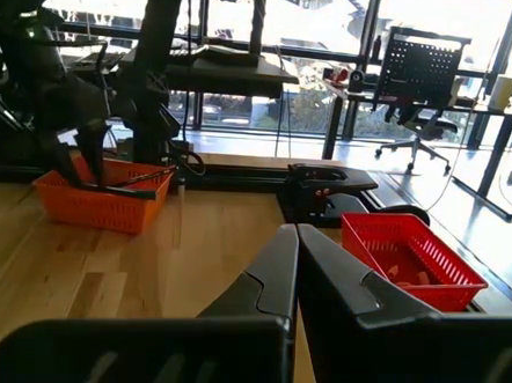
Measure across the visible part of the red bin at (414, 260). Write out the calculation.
Physical size ≈ 16.8 cm
Opposite edges: (351, 213), (474, 297)
Size in the image = √((474 − 351)² + (297 − 213)²) = 149 px
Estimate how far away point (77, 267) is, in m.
0.415
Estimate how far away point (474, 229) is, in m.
2.529
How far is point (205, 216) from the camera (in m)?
0.557
